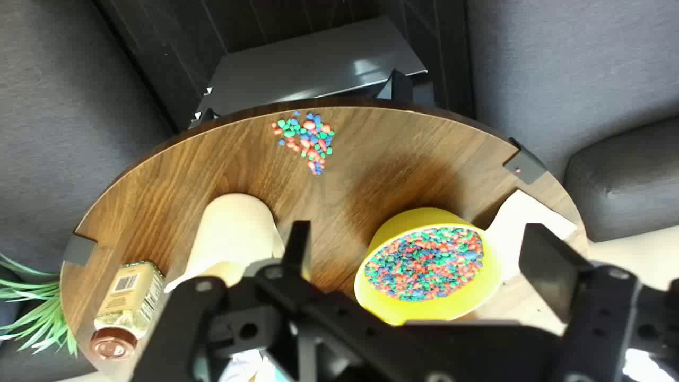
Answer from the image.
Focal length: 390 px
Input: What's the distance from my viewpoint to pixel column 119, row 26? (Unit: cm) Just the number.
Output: 105.5
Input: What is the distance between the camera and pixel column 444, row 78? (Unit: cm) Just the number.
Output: 121.7
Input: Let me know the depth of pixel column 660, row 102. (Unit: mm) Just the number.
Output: 1106
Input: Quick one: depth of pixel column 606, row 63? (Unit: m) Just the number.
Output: 1.020
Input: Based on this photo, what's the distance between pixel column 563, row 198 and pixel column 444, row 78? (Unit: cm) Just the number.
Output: 83.2
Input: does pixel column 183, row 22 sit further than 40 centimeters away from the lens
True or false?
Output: true
